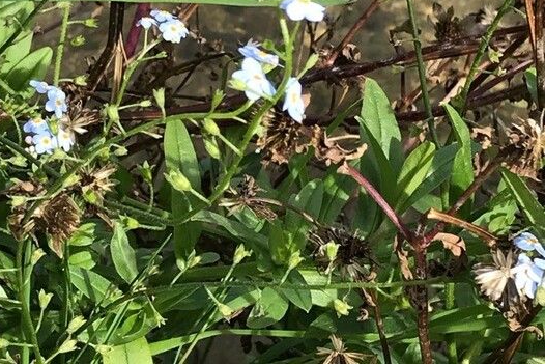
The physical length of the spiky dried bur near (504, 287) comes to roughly 0.016 m.
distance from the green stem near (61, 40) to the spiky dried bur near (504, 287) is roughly 0.120 m
